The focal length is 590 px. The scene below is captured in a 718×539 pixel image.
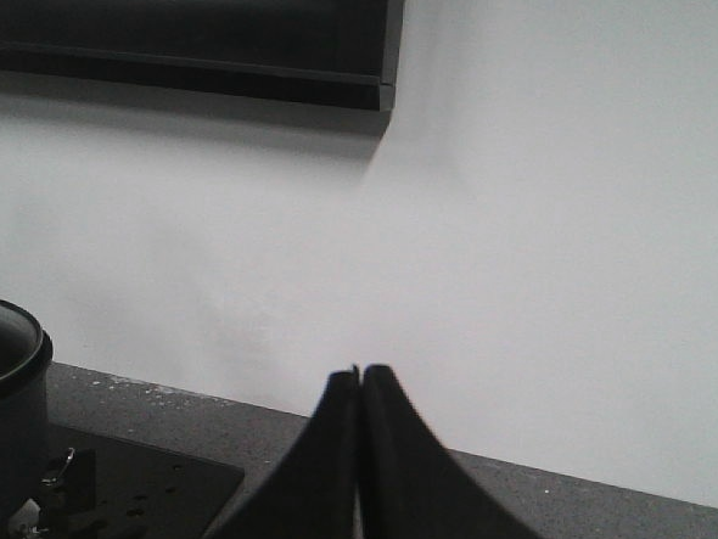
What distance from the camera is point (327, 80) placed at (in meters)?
0.426

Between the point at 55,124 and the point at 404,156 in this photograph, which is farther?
the point at 55,124

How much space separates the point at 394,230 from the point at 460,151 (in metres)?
0.088

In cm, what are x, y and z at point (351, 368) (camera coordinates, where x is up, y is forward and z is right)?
(-9.3, 56.8, -0.7)

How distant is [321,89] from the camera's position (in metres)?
0.432

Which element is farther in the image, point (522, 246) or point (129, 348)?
point (129, 348)

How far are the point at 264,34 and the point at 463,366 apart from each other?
331 mm

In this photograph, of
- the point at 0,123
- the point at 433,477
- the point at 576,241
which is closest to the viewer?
the point at 433,477

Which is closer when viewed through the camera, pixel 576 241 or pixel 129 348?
pixel 576 241

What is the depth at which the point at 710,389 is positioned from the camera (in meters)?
0.514

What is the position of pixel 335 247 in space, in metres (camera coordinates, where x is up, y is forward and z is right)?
(0.020, 0.537, -0.021)

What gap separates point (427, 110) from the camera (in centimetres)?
48.8

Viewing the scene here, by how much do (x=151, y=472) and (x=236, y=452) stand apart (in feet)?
0.235

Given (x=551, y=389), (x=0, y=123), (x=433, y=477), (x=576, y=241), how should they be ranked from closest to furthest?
(x=433, y=477) → (x=576, y=241) → (x=551, y=389) → (x=0, y=123)

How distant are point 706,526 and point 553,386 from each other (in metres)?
0.157

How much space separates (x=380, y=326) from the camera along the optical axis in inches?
21.68

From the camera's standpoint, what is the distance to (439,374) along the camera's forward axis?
1.815 feet

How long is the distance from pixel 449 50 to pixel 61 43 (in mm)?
317

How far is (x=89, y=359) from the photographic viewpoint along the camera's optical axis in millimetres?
635

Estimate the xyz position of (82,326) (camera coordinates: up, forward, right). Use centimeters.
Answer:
(-5.9, 62.4, -28.5)

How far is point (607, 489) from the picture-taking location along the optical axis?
1.714 ft

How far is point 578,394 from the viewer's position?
535 millimetres

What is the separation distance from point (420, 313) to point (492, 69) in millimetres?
216
